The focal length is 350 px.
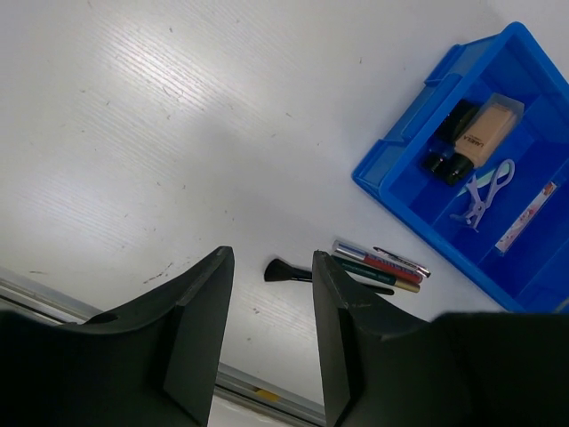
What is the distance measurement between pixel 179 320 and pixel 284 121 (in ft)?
1.05

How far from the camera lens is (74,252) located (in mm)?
369

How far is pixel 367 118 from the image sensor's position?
0.39 m

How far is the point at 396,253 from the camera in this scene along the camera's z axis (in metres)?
0.45

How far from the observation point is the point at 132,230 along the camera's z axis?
0.38m

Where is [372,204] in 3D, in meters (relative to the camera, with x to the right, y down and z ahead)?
(0.105, -0.015, 0.420)

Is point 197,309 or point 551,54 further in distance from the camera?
point 551,54

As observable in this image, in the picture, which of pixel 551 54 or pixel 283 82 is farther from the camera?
pixel 551 54

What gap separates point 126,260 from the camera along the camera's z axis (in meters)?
0.38

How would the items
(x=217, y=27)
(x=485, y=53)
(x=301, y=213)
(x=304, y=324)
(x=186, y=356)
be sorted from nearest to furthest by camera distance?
(x=186, y=356), (x=485, y=53), (x=217, y=27), (x=301, y=213), (x=304, y=324)

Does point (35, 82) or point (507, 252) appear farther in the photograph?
point (507, 252)

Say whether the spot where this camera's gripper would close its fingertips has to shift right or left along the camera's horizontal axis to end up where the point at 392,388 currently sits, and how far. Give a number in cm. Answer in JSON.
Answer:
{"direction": "right", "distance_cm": 2.2}

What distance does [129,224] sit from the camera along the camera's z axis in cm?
37.2

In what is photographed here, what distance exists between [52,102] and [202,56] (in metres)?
0.15

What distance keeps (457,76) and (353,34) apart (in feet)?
0.37

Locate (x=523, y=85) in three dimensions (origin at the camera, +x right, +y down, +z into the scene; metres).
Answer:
(0.250, -0.137, 0.362)

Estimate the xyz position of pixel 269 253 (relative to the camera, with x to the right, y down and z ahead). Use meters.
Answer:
(-0.017, 0.043, 0.412)

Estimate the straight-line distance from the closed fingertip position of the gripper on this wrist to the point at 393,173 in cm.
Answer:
21.4

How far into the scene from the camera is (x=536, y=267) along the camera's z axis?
0.43 meters

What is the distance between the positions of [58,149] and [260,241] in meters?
0.23

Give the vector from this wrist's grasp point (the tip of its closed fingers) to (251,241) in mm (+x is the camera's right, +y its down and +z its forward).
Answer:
(-33, 12, 254)

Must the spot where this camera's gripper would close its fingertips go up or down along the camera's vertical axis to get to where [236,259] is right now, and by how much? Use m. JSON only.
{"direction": "down", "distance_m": 0.033}

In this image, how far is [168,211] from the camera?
14.81 inches

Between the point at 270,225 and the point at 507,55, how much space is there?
0.29 metres

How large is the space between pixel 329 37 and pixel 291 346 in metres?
0.37

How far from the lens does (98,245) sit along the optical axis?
0.37 meters

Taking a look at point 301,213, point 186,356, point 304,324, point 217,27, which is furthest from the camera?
point 304,324
